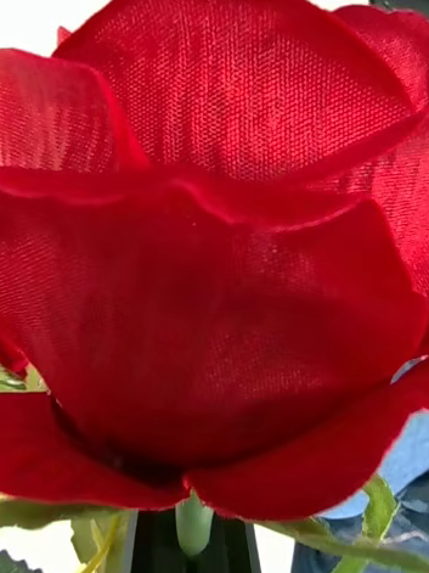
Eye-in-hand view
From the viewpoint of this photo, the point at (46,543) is 0.313 meters away.
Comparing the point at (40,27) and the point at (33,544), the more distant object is the point at (33,544).
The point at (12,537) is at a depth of 0.298 meters.
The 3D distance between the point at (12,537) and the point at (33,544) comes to 0.017 meters.
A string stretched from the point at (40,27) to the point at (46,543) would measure 0.322 meters.
